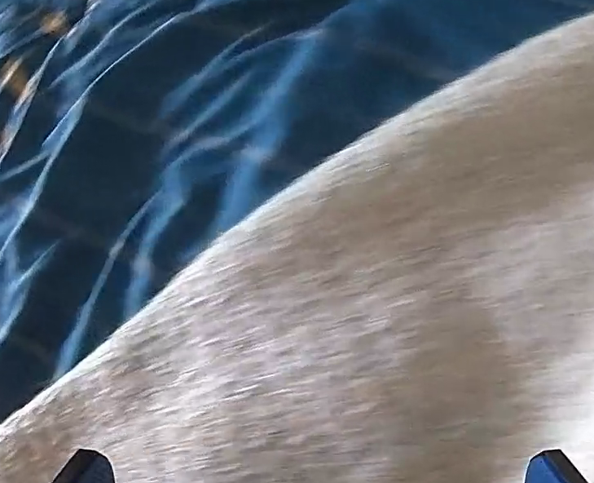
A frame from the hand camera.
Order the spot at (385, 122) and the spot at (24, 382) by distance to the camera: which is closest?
Closer: the spot at (385, 122)
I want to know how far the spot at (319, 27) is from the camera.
Roughly 21.2 centimeters.
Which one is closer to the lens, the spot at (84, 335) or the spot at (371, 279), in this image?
It looks like the spot at (371, 279) is nearer.
